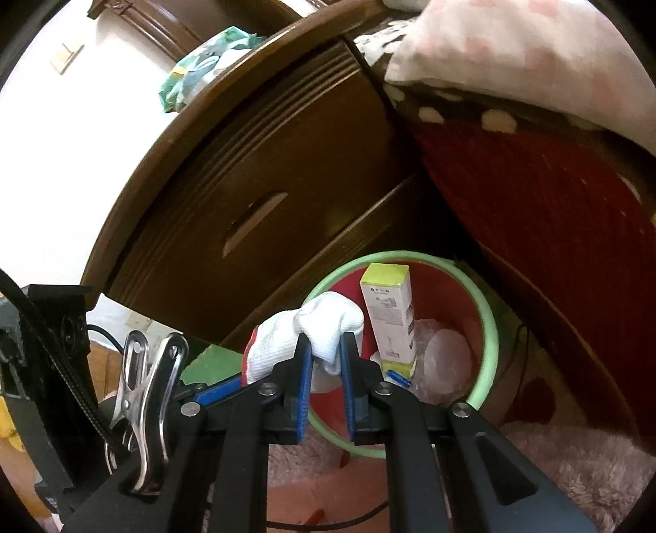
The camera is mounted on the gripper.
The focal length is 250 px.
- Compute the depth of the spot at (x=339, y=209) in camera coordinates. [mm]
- 290 millimeters
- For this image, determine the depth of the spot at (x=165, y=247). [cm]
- 22.1 centimeters
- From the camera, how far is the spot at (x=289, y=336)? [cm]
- 13.0 centimeters
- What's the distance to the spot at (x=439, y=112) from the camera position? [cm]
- 17.5 centimeters
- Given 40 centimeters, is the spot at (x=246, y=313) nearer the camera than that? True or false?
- true
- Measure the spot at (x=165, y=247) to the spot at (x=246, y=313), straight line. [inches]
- 6.0 inches
